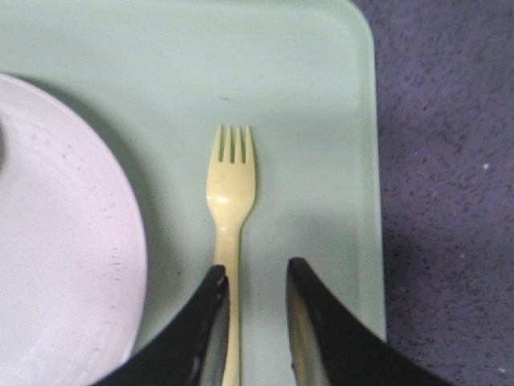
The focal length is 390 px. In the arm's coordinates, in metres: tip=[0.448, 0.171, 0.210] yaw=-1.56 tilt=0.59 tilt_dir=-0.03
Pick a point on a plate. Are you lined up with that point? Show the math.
Plate: pixel (74, 259)
Going straight down, the gripper lands at: (259, 285)
Offset right in the image ≈ -0.094 m
Offset up in the image ≈ 0.015 m
Image right, in the arm's axes = (cos(yaw), sin(yaw)) = (cos(-1.56), sin(-1.56)) = (0.011, -1.000)
Image up, in the arm's axes = (-sin(yaw), cos(yaw)) = (1.000, 0.011)
Move = offset right × image right + offset up × image up = -0.094 × (0.011, -1.000) + 0.015 × (1.000, 0.011) = (0.014, 0.094) m
Goal = tip + move = (0.448, 0.171) + (0.014, 0.094) = (0.462, 0.265) m
Distance to move = √(0.014² + 0.094²) = 0.095 m
Lined up (within 0.02 m)? 0.095 ≥ 0.02, so no
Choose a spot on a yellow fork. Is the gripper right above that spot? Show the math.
Yellow fork: pixel (230, 177)
Going straight down, the gripper lands at: (259, 285)
Offset right in the image ≈ -0.014 m
Offset up in the image ≈ 0.056 m
Image right, in the arm's axes = (cos(yaw), sin(yaw)) = (cos(-1.56), sin(-1.56)) = (0.011, -1.000)
Image up, in the arm's axes = (-sin(yaw), cos(yaw)) = (1.000, 0.011)
Move = offset right × image right + offset up × image up = -0.014 × (0.011, -1.000) + 0.056 × (1.000, 0.011) = (0.056, 0.015) m
Goal = tip + move = (0.448, 0.171) + (0.056, 0.015) = (0.504, 0.186) m
Distance to move = √(0.056² + 0.015²) = 0.058 m
Lined up (within 0.02 m)? 0.058 ≥ 0.02, so no
